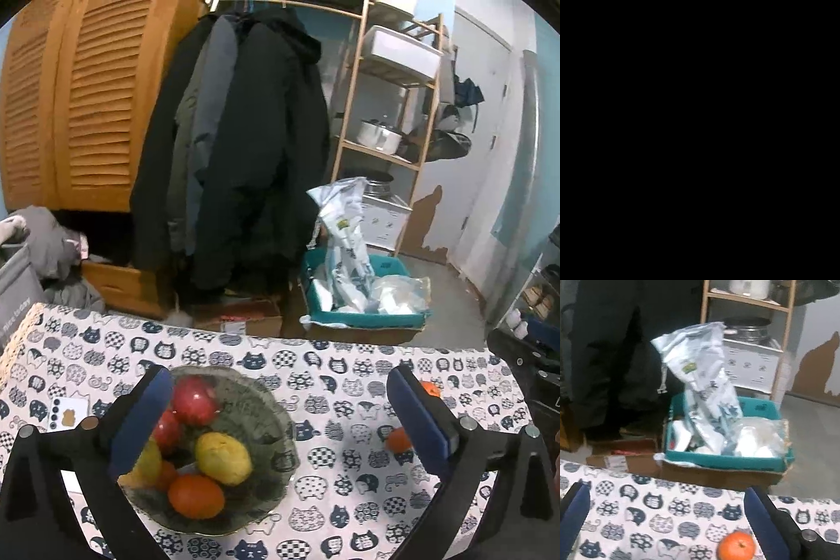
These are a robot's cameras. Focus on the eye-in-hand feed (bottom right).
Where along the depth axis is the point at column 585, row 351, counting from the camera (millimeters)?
503 mm.
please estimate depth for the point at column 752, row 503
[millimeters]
109 mm.
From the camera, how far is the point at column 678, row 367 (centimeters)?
53.8 cm.
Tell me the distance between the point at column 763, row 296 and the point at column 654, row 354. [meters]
0.451 m.
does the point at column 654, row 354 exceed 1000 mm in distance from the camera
No.
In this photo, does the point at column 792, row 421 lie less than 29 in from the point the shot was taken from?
No.
